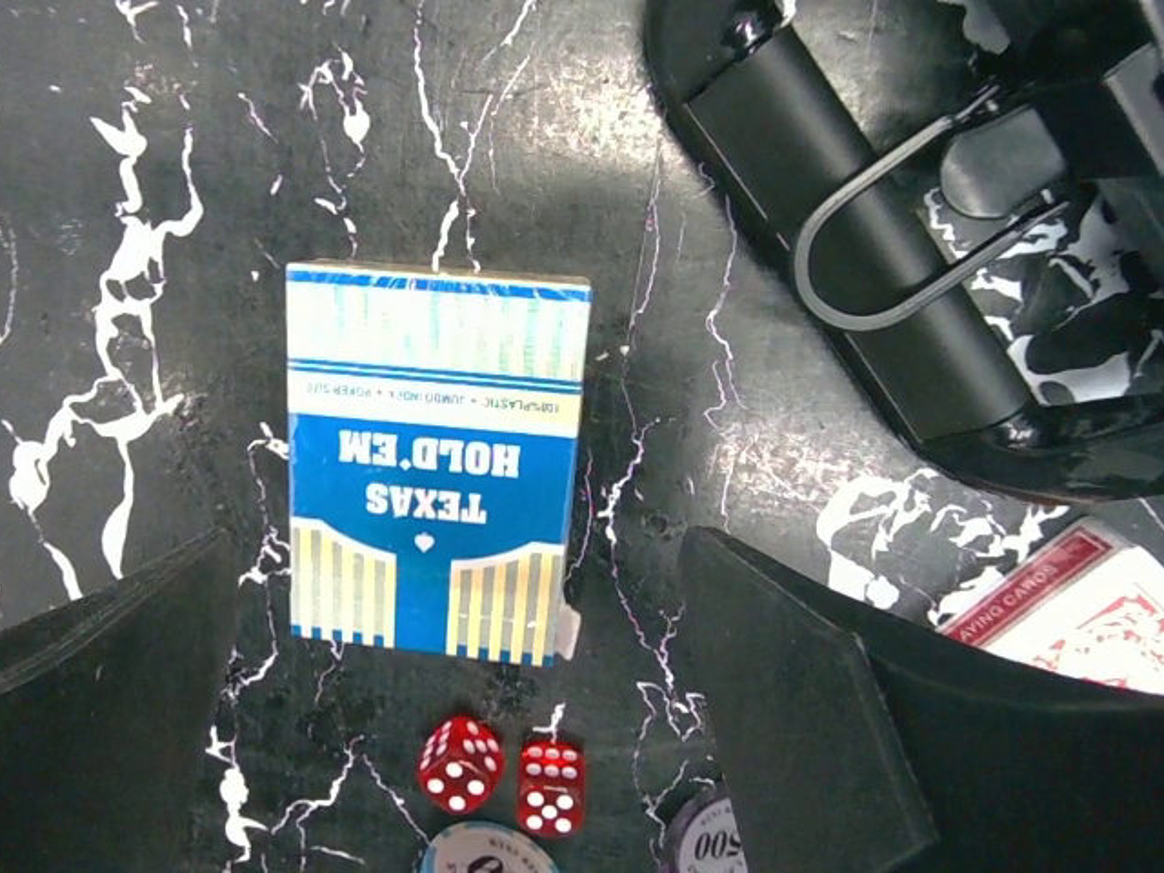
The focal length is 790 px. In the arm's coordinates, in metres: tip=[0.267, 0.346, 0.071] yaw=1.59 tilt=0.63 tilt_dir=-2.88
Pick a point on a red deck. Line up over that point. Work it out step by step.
Red deck: at (1133, 619)
Spot straight below the gripper: (482, 495)
Gap right in the picture ≈ 0.143 m
Gap up in the picture ≈ -0.025 m
Picture right, in the arm's axes = (cos(yaw), sin(yaw)) = (cos(1.59), sin(1.59)) = (-0.019, 1.000)
Picture up, in the arm's axes = (-sin(yaw), cos(yaw)) = (-1.000, -0.019)
Move = gap right × picture right + gap up × picture up = 0.143 × (-0.019, 1.000) + (-0.025) × (-1.000, -0.019) = (0.022, 0.143) m
Goal = tip + move = (0.267, 0.346) + (0.022, 0.143) = (0.289, 0.489) m
Distance to move = √(0.022² + 0.143²) = 0.145 m
Lined up already (within 0.02 m)? 0.145 ≥ 0.02, so no
